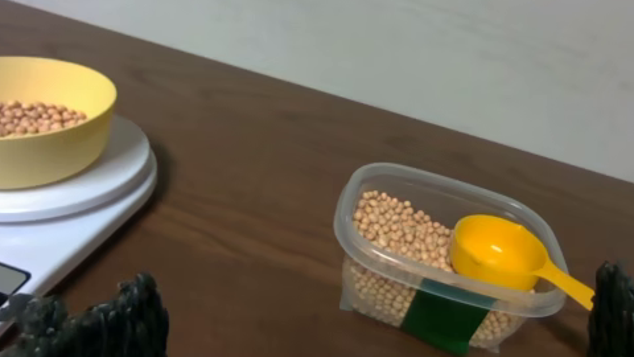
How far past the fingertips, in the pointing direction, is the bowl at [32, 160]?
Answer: Approximately 15.4 cm
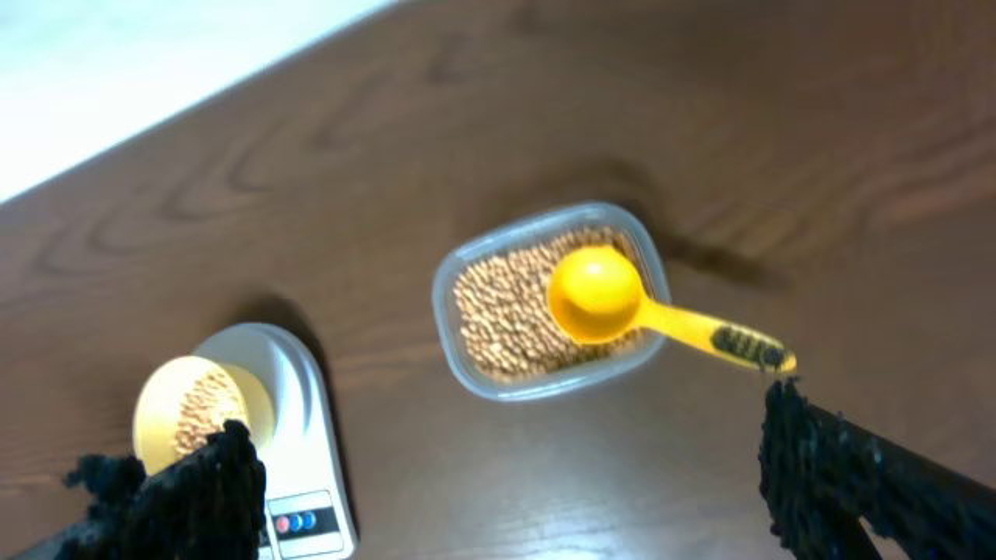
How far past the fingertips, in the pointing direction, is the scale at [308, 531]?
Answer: Approximately 23.6 cm
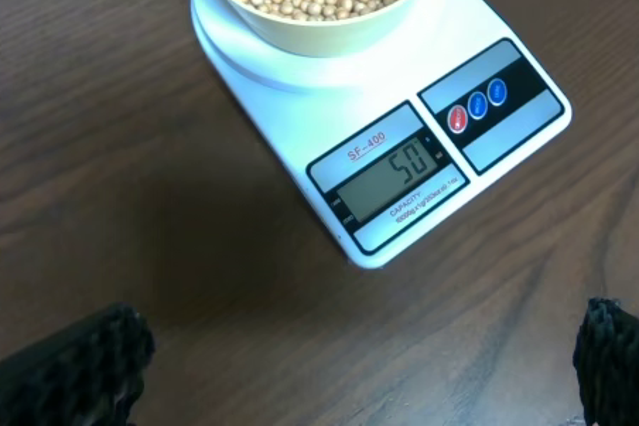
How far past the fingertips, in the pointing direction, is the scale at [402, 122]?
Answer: Approximately 16.1 cm
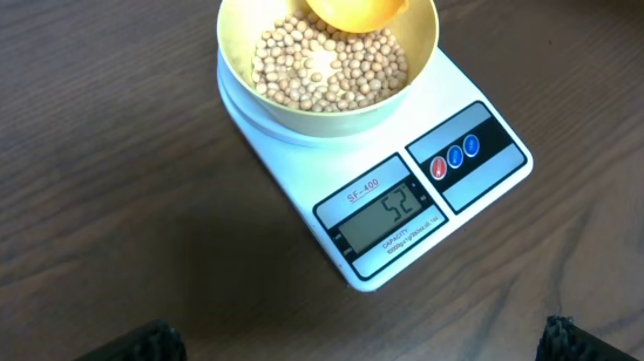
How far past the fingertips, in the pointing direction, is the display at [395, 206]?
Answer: Approximately 14.5 cm
